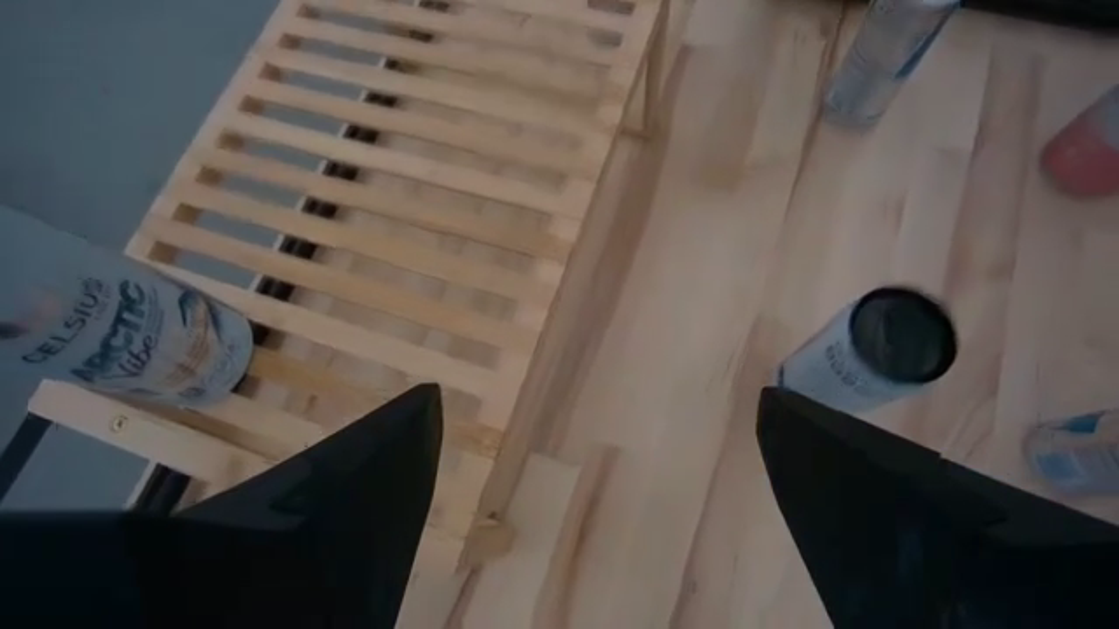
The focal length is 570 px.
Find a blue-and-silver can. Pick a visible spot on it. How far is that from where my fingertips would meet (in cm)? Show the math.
Where the fingertips would meet: at (615, 419), depth ≈ 11.0 cm
Blue-and-silver can: at (911, 27), depth ≈ 41.1 cm
Ahead = object depth - fingertip depth = 41.1 - 11.0 = 30.1 cm
Right of the fingertips ≈ 24.6 cm
Down from the fingertips ≈ -23.5 cm
Total distance = √(ahead² + right² + down²) = √(30.1² + 24.6² + (-23.5)²) = 45.4 cm
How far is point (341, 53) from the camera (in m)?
0.375
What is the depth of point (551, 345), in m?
0.468
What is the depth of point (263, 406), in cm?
29.1
